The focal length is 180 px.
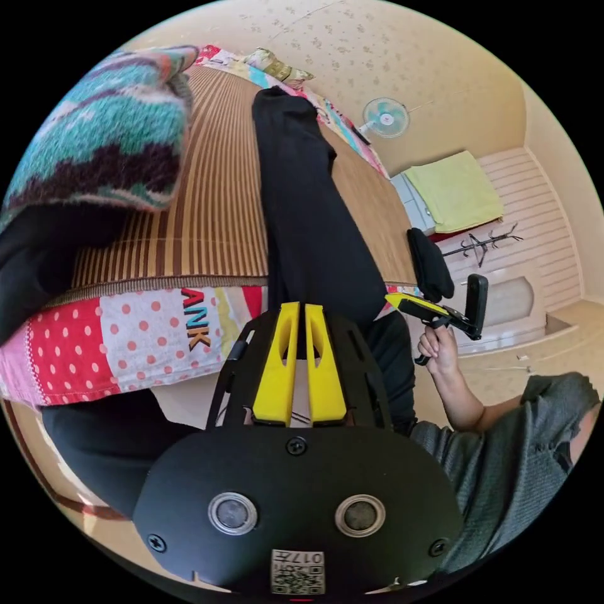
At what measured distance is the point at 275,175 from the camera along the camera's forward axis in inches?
16.50

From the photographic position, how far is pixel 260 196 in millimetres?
410

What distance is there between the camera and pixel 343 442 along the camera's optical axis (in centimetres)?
4.8

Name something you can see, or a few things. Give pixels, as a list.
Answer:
- wall fan (385, 118)

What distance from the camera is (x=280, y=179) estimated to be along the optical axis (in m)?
0.42

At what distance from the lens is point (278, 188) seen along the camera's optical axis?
1.348 feet

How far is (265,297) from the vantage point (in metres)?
0.37

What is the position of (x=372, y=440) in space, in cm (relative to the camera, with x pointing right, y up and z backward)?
(2.2, -4.4, -4.8)

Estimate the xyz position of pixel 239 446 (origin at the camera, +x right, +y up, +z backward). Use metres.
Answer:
(-0.022, -0.045, -0.045)

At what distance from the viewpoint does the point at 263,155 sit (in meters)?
0.42

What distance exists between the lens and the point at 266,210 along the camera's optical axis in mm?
398
